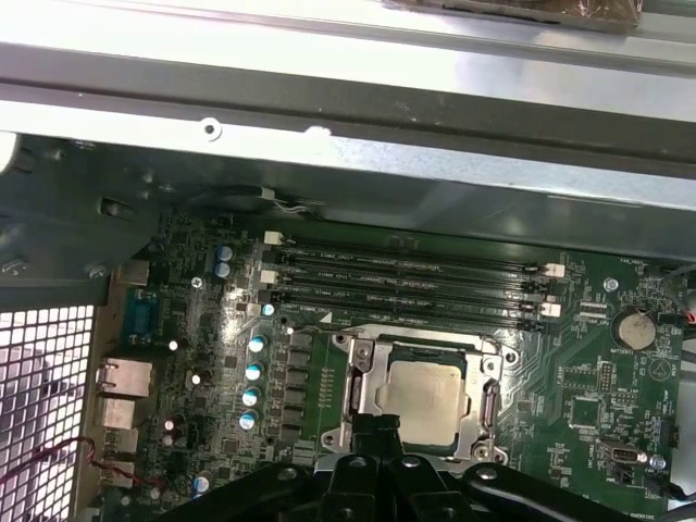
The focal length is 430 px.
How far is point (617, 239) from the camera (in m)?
0.20
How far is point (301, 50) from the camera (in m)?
0.27
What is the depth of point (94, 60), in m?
0.09
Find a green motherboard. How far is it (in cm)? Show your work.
Position in the image: (247, 309)
Opposite edges: (153, 366), (676, 390)
Size in the image = √((676 - 153)² + (390 - 366)²) = 524 px
Real size ≈ 28.3 cm
Distance = focal length × real size / size in the image = 430 × 28.3 / 524 = 23.2 cm
